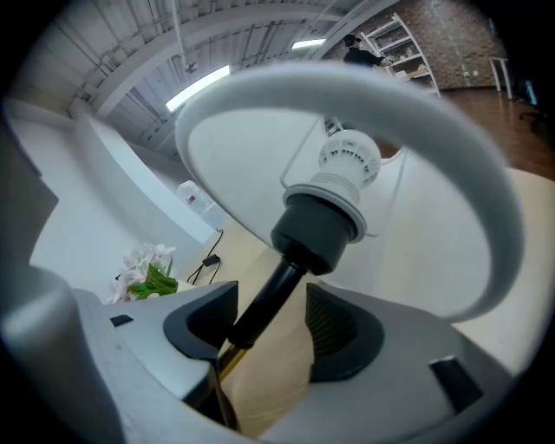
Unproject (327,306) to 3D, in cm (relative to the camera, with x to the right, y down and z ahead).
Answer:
(3.4, 5.6, 7.2)

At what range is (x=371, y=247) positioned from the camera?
4.73 inches

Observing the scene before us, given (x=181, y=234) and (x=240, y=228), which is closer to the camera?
(x=240, y=228)

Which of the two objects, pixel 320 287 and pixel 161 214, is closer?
pixel 320 287

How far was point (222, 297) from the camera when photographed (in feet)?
0.26

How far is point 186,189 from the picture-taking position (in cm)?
151.7

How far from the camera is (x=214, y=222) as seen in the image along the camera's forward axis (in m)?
1.69

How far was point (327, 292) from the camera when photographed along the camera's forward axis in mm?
80

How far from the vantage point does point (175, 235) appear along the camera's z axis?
0.93m

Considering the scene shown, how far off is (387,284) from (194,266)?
62.2cm

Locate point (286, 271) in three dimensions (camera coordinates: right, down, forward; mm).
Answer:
(9, 37, 90)

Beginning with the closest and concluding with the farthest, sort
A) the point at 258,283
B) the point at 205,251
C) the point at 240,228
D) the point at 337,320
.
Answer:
the point at 337,320 → the point at 258,283 → the point at 240,228 → the point at 205,251

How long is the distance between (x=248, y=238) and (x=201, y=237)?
1009mm

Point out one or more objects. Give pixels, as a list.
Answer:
- socket [325,226]

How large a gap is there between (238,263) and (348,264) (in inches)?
9.11

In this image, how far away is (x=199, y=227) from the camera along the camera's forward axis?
127.7 centimetres

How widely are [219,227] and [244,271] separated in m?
0.50

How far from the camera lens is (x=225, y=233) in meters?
0.52
